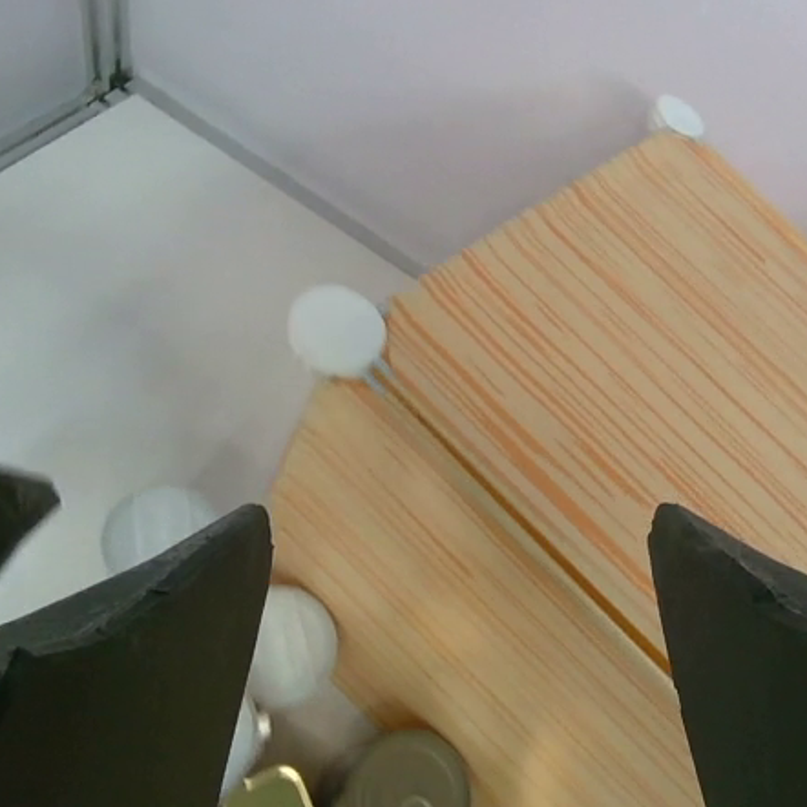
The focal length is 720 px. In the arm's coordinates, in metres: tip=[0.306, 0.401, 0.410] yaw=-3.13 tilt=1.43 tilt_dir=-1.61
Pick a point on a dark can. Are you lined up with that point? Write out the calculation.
Dark can: pixel (398, 804)
Going straight down, the gripper lands at: (359, 628)
Error right in the image ≈ 0.076 m
Error up in the image ≈ -0.037 m
Image right, in the arm's axes = (cos(yaw), sin(yaw)) = (cos(-3.13), sin(-3.13)) = (-1.000, -0.012)
Image up, in the arm's axes = (-sin(yaw), cos(yaw)) = (0.012, -1.000)
Move = error right × image right + error up × image up = 0.076 × (-1.000, -0.012) + (-0.037) × (0.012, -1.000) = (-0.076, 0.036) m
Goal = tip + move = (0.306, 0.401) + (-0.076, 0.036) = (0.230, 0.437) m
Length of the move = √((-0.076)² + 0.036²) = 0.084 m
Lined up (within 0.02 m)? 0.084 ≥ 0.02, so no
